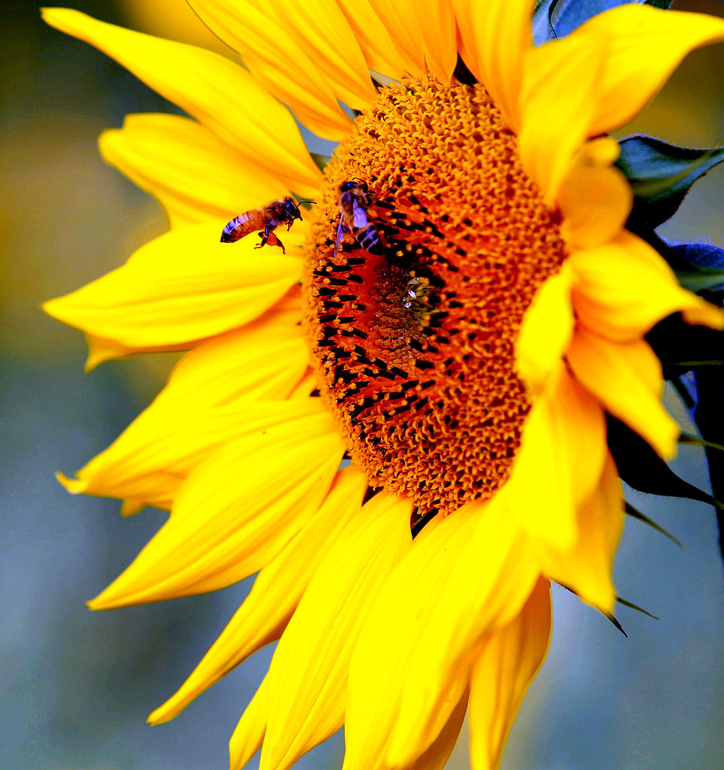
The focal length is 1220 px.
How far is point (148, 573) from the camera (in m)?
0.19
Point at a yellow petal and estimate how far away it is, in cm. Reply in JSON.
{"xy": [207, 95], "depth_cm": 19.7}
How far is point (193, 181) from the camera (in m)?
0.20
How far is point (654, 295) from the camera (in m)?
0.14
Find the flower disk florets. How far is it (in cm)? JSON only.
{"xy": [428, 293], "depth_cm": 17.8}
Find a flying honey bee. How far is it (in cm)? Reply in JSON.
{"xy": [263, 222], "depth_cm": 19.5}
